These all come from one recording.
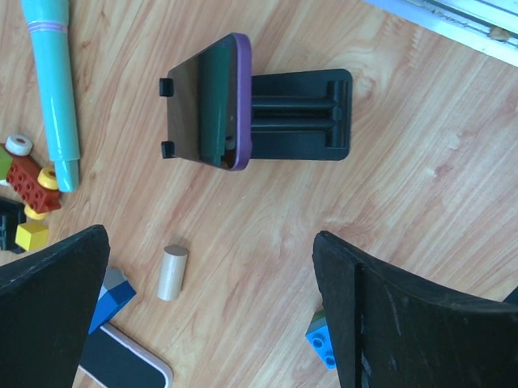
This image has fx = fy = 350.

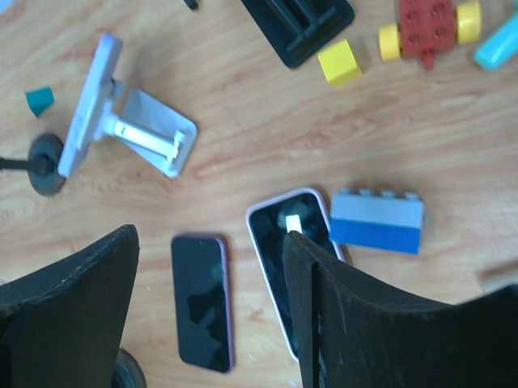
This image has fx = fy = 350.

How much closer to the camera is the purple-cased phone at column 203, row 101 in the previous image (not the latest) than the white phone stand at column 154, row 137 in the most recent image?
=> 14.1 cm
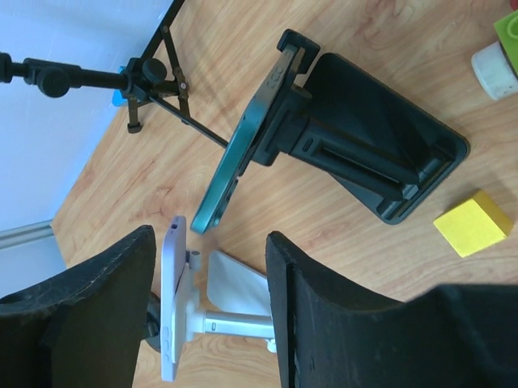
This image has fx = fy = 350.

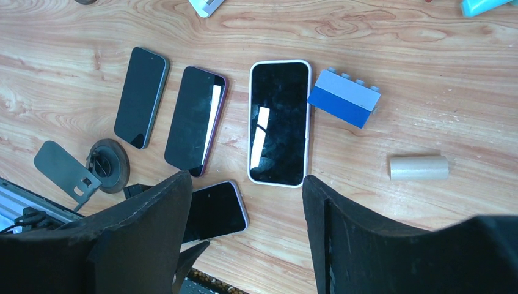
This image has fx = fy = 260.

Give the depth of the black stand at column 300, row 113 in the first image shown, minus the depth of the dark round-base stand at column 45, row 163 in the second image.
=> -23.9 cm
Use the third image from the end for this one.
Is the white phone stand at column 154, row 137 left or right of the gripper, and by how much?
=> 6.4 cm left
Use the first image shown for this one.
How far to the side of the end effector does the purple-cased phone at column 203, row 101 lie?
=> 0.7 cm left
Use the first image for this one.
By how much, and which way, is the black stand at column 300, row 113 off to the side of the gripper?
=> 6.1 cm right
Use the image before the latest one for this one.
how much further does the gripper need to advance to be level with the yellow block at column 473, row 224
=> 2.4 cm
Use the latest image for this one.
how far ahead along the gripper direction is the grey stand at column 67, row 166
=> 13.5 cm
